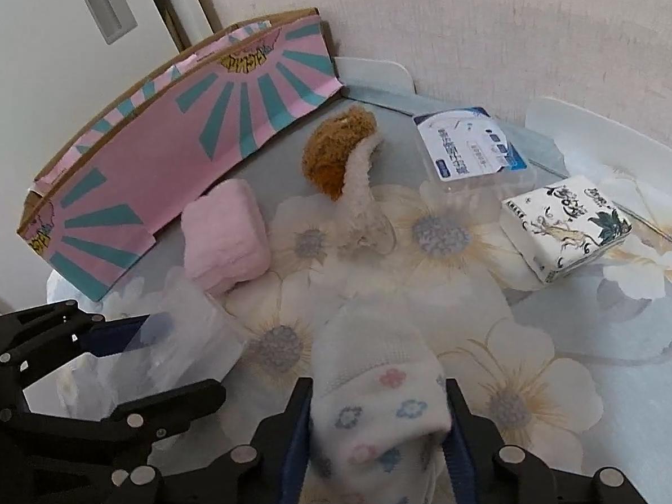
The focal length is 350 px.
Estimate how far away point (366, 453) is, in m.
0.081
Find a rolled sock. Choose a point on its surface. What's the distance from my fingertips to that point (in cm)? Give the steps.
Where the fingertips would meet: pixel (377, 398), depth ~ 12.9 cm
Rolled sock: pixel (379, 413), depth ~ 8.7 cm
Forward = object depth - fingertip depth = 8.7 - 12.9 = -4.2 cm
Right of the fingertips ~ 0.0 cm
Down from the fingertips ~ -0.8 cm
Total distance = sqrt(forward**2 + right**2 + down**2) = sqrt((-4.2)**2 + 0.0**2 + (-0.8)**2) = 4.3 cm
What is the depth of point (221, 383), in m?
0.152
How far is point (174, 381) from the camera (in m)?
0.152
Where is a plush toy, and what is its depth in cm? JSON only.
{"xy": [337, 150], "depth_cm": 17.3}
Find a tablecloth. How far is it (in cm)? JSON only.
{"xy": [655, 367], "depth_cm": 11.2}
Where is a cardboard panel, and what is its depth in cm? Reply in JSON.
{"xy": [177, 154], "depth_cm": 20.3}
